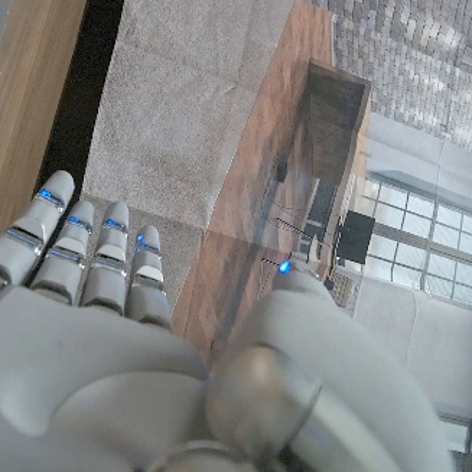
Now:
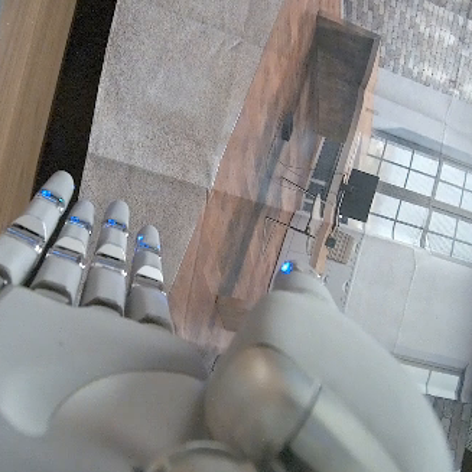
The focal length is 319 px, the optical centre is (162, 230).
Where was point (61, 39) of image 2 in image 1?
[58, 83]
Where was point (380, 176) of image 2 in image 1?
[376, 218]
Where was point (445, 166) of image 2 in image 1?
[440, 208]
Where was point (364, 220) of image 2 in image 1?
[362, 262]
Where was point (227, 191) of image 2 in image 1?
[222, 232]
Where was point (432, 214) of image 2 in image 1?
[430, 256]
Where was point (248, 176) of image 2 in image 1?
[244, 217]
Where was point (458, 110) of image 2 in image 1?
[451, 153]
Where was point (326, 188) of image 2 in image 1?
[323, 229]
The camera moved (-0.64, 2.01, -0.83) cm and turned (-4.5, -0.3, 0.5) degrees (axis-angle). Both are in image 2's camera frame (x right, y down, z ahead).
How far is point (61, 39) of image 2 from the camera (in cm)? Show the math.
Same point in image 1: (58, 83)
Lens distortion: small, but non-square pixels can throw off triangulation
Depth ≈ 44.9 cm
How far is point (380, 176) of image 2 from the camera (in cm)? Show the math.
Same point in image 1: (376, 218)
Lens distortion: small, but non-square pixels can throw off triangulation
Depth ≈ 54.9 cm
